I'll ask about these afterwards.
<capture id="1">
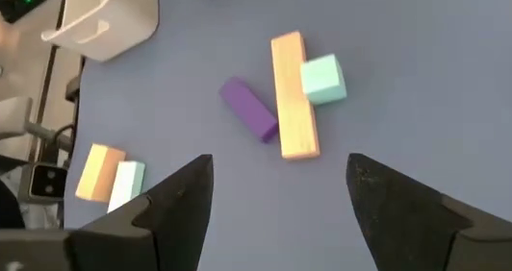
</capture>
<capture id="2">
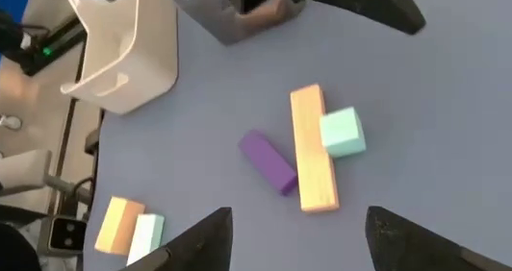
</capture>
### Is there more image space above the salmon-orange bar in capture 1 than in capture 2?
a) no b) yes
a

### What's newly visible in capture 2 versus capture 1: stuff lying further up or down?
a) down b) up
b

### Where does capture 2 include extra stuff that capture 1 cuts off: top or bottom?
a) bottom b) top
b

